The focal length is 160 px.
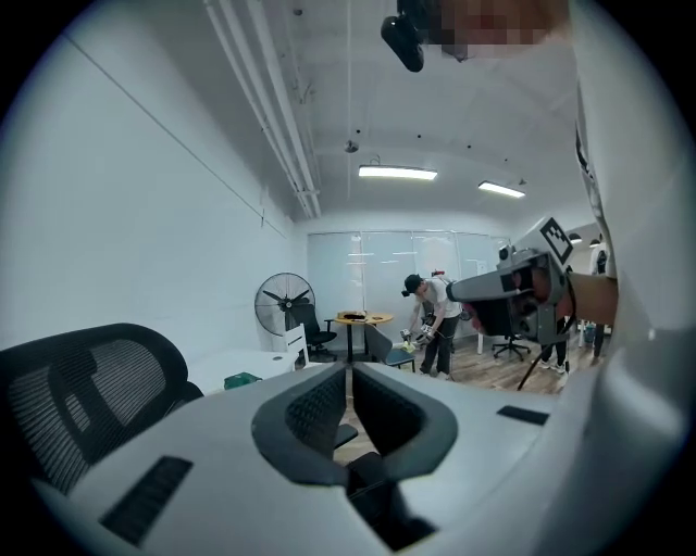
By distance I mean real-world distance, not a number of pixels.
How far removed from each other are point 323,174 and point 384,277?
254.8 cm

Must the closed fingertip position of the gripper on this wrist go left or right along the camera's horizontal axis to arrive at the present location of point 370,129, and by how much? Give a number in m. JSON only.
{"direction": "right", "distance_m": 0.366}

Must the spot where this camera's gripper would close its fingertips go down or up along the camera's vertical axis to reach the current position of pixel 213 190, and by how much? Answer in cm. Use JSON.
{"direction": "up", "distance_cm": 79.7}

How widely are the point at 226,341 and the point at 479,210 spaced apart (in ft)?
18.185

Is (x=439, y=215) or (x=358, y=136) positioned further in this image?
(x=439, y=215)

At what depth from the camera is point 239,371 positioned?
74.7 centimetres

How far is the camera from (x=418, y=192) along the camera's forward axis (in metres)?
3.415

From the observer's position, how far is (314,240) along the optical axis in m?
3.372

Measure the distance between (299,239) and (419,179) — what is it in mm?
3135

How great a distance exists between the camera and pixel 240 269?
148.6 centimetres

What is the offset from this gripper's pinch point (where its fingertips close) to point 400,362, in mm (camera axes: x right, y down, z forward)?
(541, 810, 1463)

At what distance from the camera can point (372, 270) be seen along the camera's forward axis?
10.976ft

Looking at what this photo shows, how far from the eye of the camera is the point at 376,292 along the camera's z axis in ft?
10.899

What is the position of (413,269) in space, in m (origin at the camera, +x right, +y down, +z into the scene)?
(1.390, -0.218, 3.342)

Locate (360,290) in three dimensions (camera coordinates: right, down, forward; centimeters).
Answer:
(24.8, 21.3, 332.5)

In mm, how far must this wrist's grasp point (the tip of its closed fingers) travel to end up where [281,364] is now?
998

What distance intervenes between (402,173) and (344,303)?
256.9 cm

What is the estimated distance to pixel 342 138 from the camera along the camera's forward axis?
7.643ft

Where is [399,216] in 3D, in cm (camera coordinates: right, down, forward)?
(113.2, -140.7, 340.0)

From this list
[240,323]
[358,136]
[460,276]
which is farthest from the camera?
[460,276]

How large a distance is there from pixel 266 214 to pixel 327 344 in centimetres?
263.4

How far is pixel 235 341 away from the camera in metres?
1.289

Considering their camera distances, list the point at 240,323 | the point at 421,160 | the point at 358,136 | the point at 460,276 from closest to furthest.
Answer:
the point at 240,323 → the point at 358,136 → the point at 421,160 → the point at 460,276

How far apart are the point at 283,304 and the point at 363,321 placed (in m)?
1.159

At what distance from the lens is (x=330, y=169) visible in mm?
2995

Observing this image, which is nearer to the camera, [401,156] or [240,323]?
[240,323]

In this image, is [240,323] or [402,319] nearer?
[240,323]
